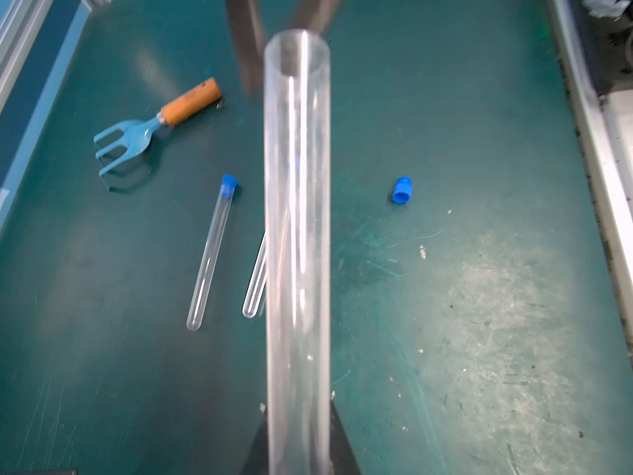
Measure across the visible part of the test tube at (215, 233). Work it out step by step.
Actual size: about 15.6 cm
Edge pixels: (191, 330), (230, 176)
Apparent size = sqrt((230 - 191)^2 + (330 - 176)^2) = 159 px
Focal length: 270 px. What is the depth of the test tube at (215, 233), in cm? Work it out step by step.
Distance = focal length * actual size / apparent size = 270 * 15.6 / 159 = 26.5 cm
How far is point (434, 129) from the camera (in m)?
0.261
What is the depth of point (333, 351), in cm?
22.6
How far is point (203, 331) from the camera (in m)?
0.259
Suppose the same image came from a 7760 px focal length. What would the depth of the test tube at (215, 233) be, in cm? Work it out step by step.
Distance = focal length * actual size / apparent size = 7760 * 15.6 / 159 = 761.4 cm
